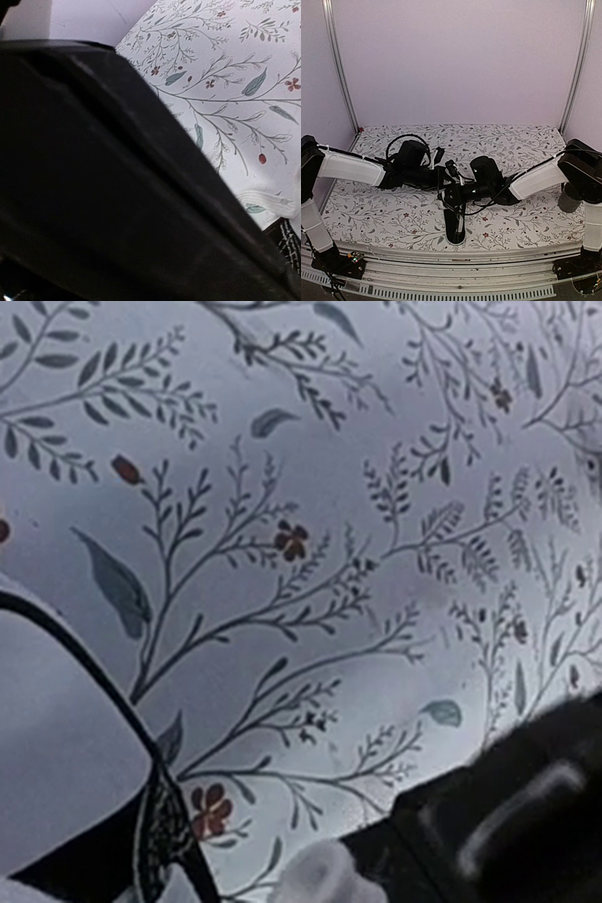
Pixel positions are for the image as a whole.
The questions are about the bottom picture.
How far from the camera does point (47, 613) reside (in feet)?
0.478

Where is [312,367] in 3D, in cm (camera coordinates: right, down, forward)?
(0.4, -8.2, 27.3)

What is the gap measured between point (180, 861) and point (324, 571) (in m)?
0.124

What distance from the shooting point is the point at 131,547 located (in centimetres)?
20.6

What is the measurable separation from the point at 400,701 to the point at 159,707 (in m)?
0.102

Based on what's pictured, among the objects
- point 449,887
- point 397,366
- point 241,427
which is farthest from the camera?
point 397,366

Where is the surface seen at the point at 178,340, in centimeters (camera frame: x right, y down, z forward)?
(-3.6, -7.8, 23.0)

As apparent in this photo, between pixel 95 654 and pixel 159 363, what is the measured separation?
0.087 meters

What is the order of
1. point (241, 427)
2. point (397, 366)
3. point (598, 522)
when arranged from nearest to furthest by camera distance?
1. point (241, 427)
2. point (397, 366)
3. point (598, 522)

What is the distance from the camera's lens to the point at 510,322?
0.405 meters

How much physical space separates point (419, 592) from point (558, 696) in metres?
0.115

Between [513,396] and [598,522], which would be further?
[598,522]

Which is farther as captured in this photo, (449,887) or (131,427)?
(131,427)

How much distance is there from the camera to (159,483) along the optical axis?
0.711ft

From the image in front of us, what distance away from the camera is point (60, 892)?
0.428ft

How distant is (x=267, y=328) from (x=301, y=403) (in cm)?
2.8

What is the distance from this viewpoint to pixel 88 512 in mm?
199

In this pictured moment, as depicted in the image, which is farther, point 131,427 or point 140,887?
point 131,427

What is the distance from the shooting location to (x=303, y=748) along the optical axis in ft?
0.787

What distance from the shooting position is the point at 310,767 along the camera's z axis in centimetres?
24.1

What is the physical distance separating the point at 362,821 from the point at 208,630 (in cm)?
8.5

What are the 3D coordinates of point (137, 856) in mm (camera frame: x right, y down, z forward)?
(-30, 47, 142)

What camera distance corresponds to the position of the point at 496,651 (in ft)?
1.088
